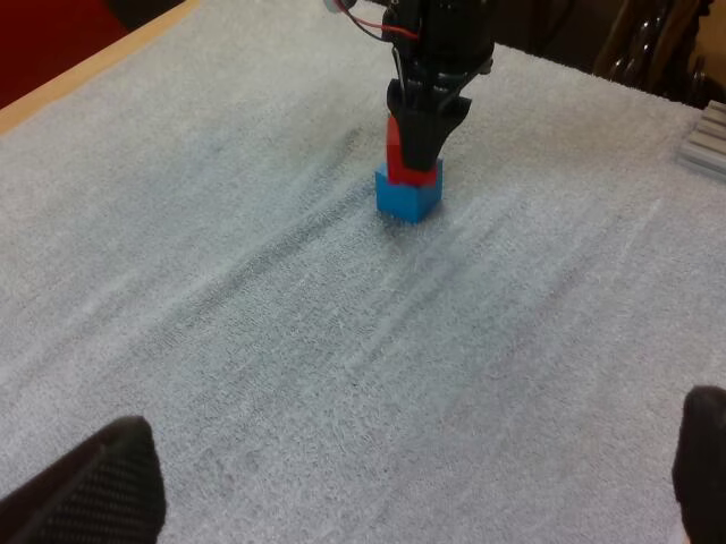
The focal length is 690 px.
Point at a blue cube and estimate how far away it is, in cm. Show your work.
Location: (406, 203)
Edge pixels: (377, 194), (442, 190)
Span in the image = √((442 − 377)² + (194 − 190)²) = 65 px
Actual span ≈ 5.2 cm
Distance from the camera = focal length × actual span / span in the image = 690 × 5.2 / 65 = 55.2 cm
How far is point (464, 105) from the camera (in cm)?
45.5
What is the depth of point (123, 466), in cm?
8.6
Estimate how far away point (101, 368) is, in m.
0.469
